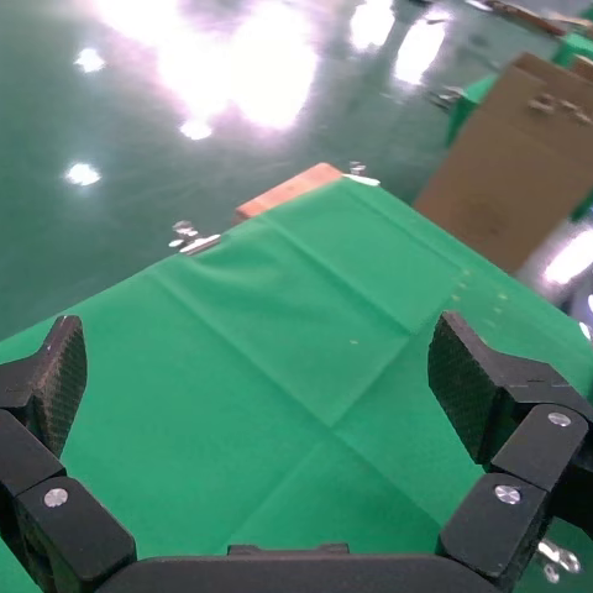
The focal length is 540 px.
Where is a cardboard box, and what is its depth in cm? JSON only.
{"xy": [546, 135], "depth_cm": 158.6}
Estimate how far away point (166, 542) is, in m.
0.525
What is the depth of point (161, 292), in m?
0.745
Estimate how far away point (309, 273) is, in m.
0.879
